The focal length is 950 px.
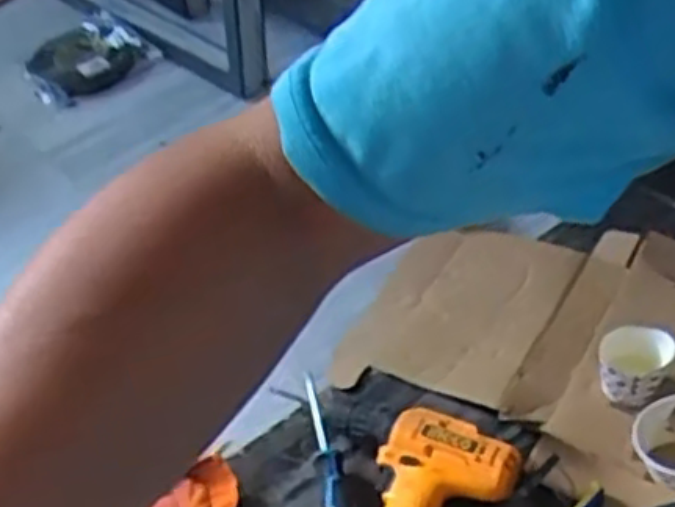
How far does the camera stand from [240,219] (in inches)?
11.76

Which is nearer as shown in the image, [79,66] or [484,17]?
[484,17]

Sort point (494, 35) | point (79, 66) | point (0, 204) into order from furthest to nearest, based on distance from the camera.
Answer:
point (79, 66), point (0, 204), point (494, 35)

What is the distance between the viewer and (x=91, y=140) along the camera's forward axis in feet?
4.277

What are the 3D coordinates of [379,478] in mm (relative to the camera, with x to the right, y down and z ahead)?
(38, 202, 850)

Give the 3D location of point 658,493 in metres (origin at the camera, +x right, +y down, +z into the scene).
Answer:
(0.284, 0.212, 0.828)

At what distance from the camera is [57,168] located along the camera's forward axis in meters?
1.274

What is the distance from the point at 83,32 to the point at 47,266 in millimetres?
1264

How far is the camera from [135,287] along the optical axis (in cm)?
28.8

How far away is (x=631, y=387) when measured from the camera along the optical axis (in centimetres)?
87.6

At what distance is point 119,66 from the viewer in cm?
140.9

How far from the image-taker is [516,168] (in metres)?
0.278

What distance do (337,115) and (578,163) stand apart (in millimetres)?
73

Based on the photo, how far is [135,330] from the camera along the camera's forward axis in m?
0.291

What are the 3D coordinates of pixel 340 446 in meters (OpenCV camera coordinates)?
(0.003, 0.182, 0.891)

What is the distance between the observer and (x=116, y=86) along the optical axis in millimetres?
1370

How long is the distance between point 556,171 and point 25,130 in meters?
1.180

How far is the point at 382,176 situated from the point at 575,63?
0.068 m

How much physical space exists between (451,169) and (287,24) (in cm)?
114.4

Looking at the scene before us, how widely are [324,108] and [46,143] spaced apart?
3.607 feet

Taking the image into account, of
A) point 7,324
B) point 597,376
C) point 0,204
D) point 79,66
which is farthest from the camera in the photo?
point 79,66

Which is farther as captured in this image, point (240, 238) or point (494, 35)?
point (240, 238)
